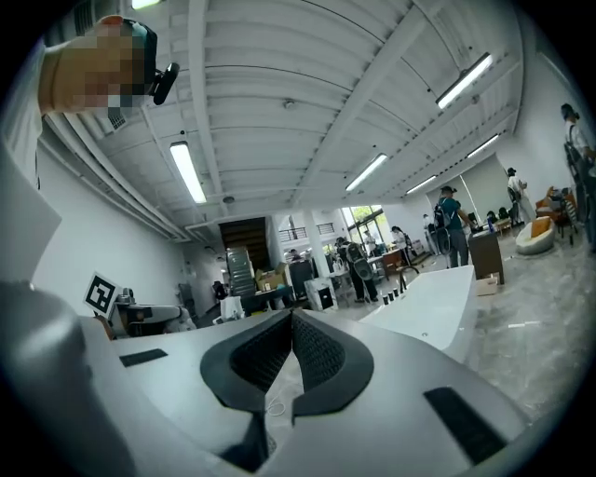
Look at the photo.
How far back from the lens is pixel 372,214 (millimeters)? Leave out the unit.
4609
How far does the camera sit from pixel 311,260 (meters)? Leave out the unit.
3.942
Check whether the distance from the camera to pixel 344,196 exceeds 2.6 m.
yes
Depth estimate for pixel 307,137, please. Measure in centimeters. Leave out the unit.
189.1
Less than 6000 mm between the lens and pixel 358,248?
yes
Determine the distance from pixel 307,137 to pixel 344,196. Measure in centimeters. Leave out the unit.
272.8
